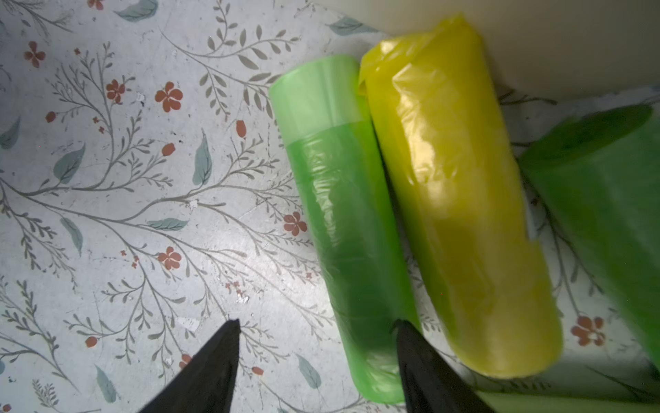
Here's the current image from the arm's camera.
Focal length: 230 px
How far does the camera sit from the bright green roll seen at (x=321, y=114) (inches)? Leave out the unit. 3.7
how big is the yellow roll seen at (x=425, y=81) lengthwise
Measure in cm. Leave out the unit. 13.3
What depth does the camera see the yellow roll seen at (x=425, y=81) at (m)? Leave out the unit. 0.082
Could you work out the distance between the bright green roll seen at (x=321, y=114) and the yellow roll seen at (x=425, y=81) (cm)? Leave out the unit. 3.9
